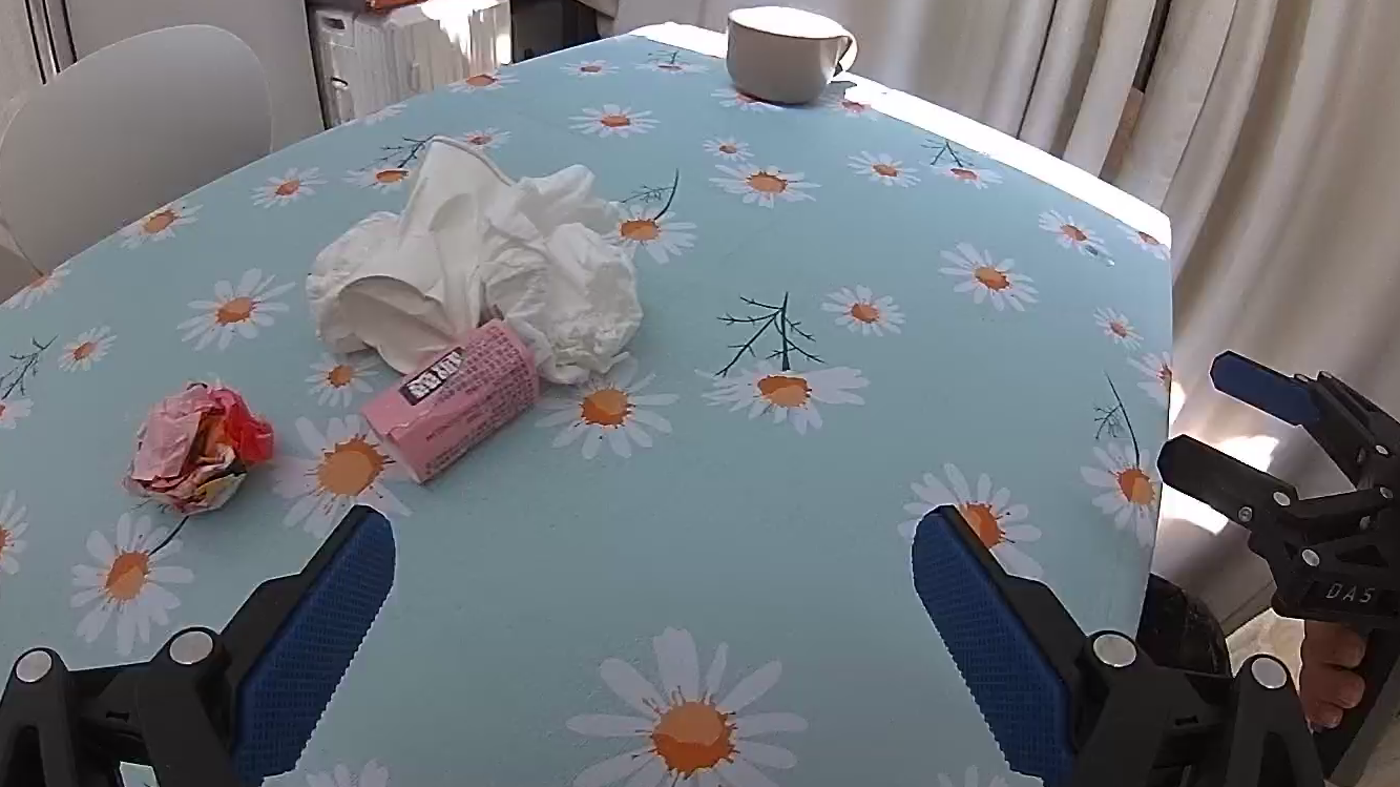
(1) Suppose a depth-based mist overlay is applied to the picture. Which of the pink packet at <474, 384> or the white mug would be hidden more by the mist?
Solution: The white mug
(2) To approach the white tissue from the side away from the white mug, do I come in from the right or left, in the camera view?
Solution: Left
(3) Rotate the picture 90 degrees clockwise. Does the pink packet at <474, 384> end up below or above the white mug?
Solution: Above
(4) Would swinging the camera right bring the white tissue closer to the middle of the image?
Solution: No
